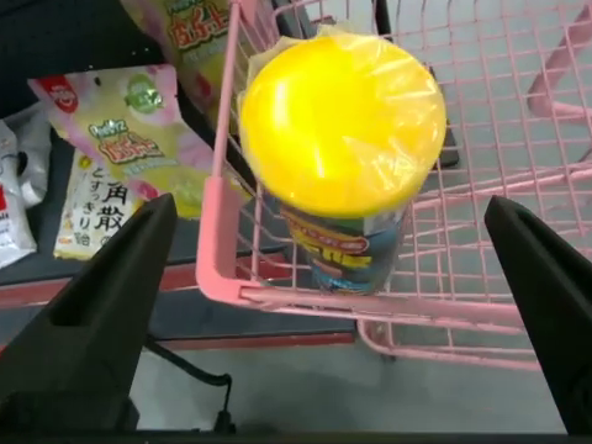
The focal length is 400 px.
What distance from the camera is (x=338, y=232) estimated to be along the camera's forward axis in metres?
0.151

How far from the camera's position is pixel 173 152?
391 mm

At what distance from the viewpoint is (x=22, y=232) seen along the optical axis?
579 millimetres

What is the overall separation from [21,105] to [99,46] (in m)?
0.217

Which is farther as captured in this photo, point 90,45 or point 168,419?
point 168,419

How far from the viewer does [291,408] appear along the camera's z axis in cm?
90.6

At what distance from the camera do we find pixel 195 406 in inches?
37.18

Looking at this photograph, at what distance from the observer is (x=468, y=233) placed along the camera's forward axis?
93.4 cm

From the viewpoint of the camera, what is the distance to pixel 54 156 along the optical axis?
0.636 metres

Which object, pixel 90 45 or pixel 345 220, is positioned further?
pixel 90 45

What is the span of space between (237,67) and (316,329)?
623mm

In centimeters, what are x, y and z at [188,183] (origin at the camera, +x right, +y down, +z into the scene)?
(-11.7, -4.2, 43.9)

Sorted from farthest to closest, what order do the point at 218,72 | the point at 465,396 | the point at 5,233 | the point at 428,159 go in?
the point at 465,396
the point at 5,233
the point at 218,72
the point at 428,159

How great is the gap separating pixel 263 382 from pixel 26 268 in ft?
1.864

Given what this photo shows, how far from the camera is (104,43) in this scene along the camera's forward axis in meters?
0.540

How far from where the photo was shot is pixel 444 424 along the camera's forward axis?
0.808m

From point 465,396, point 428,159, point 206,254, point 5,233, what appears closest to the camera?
point 428,159

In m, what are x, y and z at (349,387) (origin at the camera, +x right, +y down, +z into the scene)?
(0.117, 0.365, 0.886)

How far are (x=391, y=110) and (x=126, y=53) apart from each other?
1.766 feet

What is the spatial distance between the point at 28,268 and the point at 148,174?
11.15 inches

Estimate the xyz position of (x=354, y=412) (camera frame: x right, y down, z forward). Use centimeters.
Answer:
(12.5, 41.1, 86.8)

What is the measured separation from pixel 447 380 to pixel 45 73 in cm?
90.1

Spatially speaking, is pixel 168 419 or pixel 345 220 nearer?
pixel 345 220
